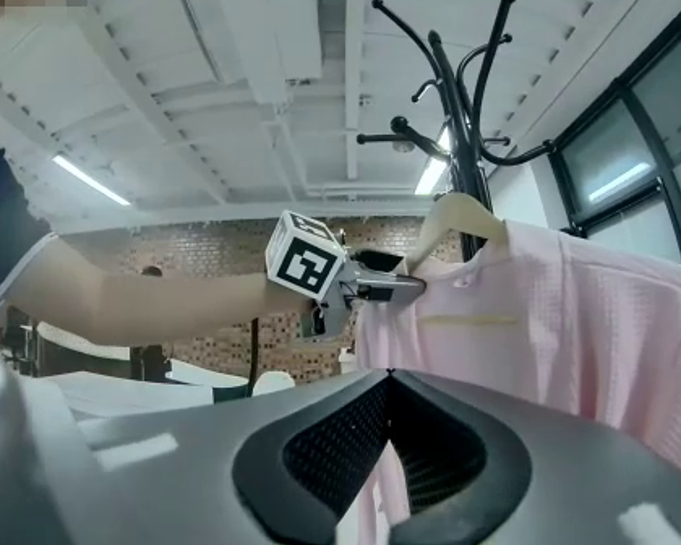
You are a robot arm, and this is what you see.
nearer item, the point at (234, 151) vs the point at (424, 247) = the point at (424, 247)
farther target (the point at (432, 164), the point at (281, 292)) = the point at (432, 164)
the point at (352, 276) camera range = 30 cm
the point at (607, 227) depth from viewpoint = 117 cm
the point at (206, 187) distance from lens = 281 cm
